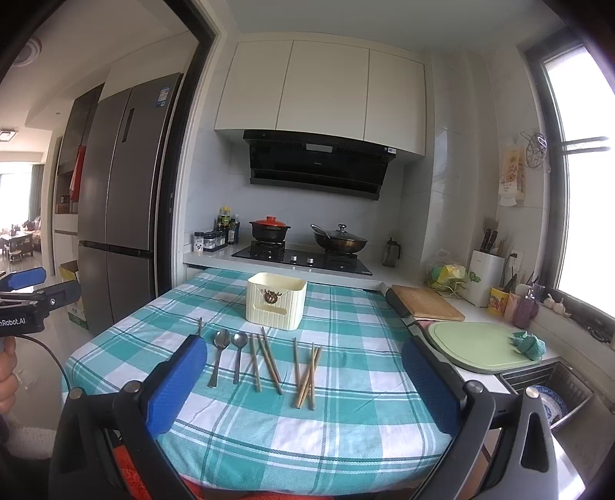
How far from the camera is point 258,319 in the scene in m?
0.678

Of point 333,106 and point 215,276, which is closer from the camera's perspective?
point 215,276

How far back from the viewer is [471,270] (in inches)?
36.73

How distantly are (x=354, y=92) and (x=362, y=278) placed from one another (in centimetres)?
108.5

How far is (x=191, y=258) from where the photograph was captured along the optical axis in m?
1.151

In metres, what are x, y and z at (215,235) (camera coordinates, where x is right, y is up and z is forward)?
(-0.519, 0.179, 1.327)

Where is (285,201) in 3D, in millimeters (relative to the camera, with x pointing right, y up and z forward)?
(-129, 458, 1644)

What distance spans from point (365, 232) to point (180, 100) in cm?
146.9

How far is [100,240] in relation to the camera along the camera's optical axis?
1.108 metres

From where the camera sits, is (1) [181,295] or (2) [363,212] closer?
(1) [181,295]

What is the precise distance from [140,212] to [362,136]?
130.8cm

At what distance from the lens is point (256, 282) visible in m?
0.729

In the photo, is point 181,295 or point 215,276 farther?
point 215,276

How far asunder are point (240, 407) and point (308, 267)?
0.901 metres

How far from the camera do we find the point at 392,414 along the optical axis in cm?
36.5

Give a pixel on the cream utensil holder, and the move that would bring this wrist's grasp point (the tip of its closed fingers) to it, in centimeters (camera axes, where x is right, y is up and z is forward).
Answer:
(276,301), offset (-7.6, -6.3, 52.5)

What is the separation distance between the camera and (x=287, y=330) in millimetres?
669

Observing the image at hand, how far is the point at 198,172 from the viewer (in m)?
1.139
